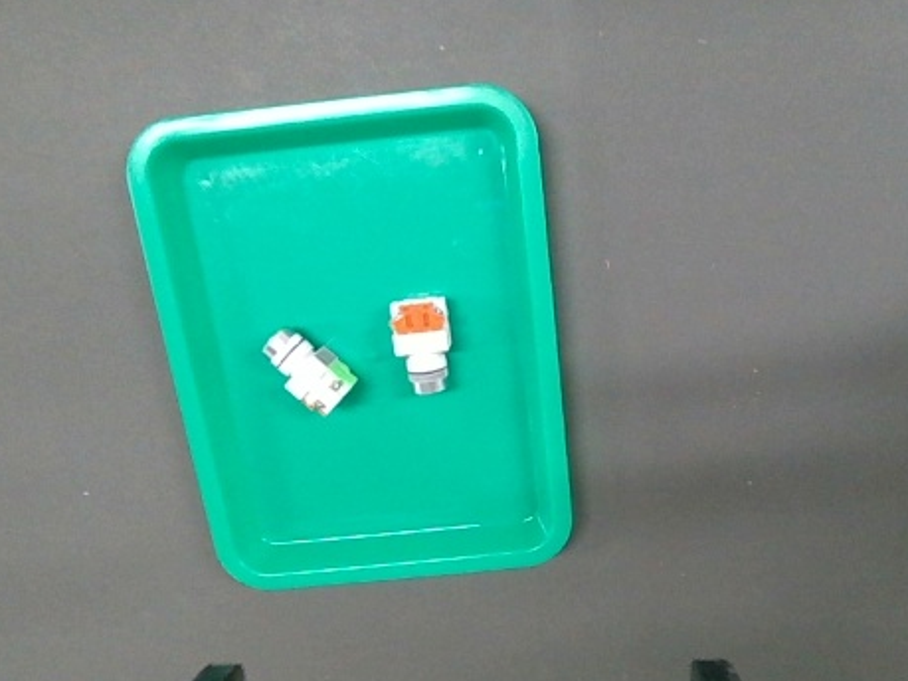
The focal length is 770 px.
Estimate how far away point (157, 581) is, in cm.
60.1
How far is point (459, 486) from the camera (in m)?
0.58
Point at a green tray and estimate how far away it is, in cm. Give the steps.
Pixel: (357, 515)
Opposite edges: (327, 102), (380, 580)
Size in pixels = √((380 − 327)² + (580 − 102)²) = 481 px
Physical size ≈ 33.1 cm
Distance from the camera = focal length × physical size / size in pixels = 770 × 33.1 / 481 = 53.0 cm
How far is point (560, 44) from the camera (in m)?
0.49
